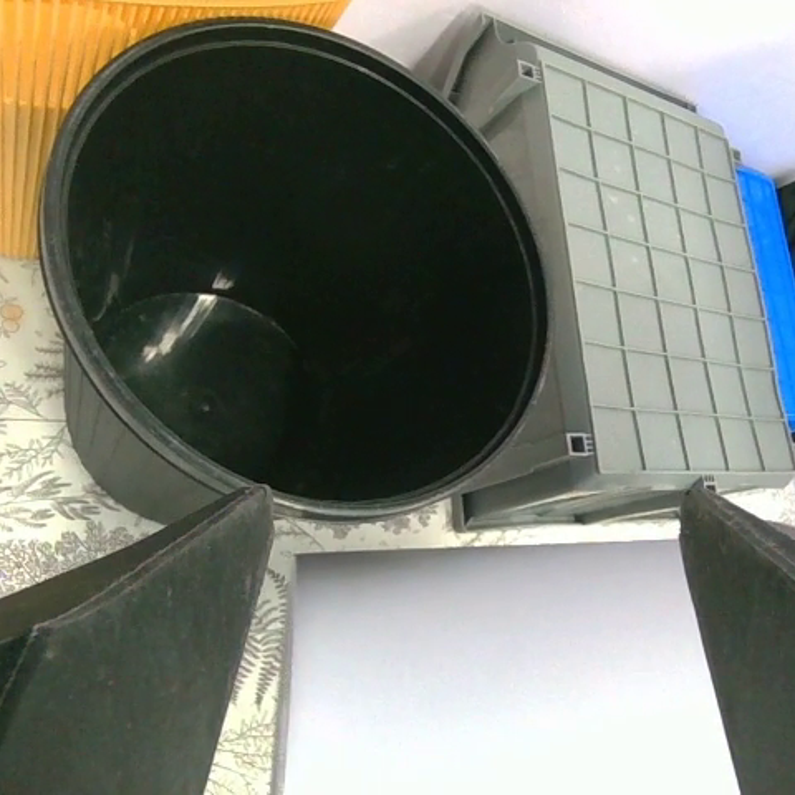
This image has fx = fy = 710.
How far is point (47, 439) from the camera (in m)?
0.472
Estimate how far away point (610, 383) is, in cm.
54.9
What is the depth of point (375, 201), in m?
0.436
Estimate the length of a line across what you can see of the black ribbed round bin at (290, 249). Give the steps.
Real size ≈ 23.3 cm
Opposite edges: (45, 271), (539, 267)
Apparent size = √((539 − 45)² + (271 − 267)²) = 494 px
